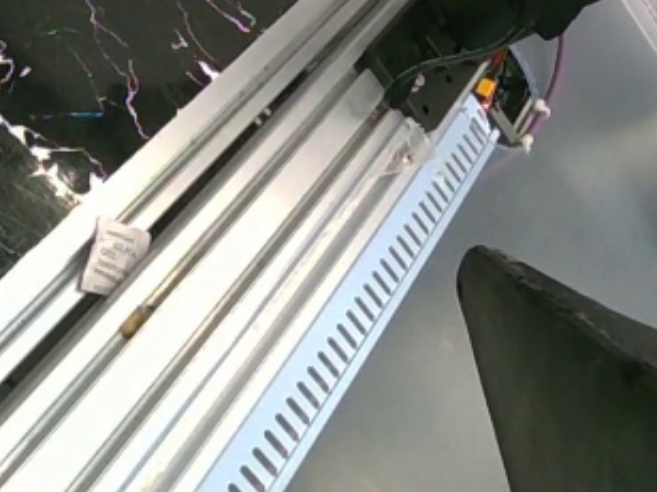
Taking depth into account, point (152,58) and point (338,437) are 22.3 cm apart.
The segment joining point (24,152) and point (419,437) has a length of 27.4 cm.
The distance from the camera to point (222,43) is 45.9 cm.
Seen from the camera, point (152,58) lies at a depth of 42.4 cm.
The distance separating point (222,43) and point (293,490) is roughly 24.1 cm.
Judging by eye, point (24,152) is 36.6 cm from the camera.
The depth of point (419,437) is 49.6 cm.
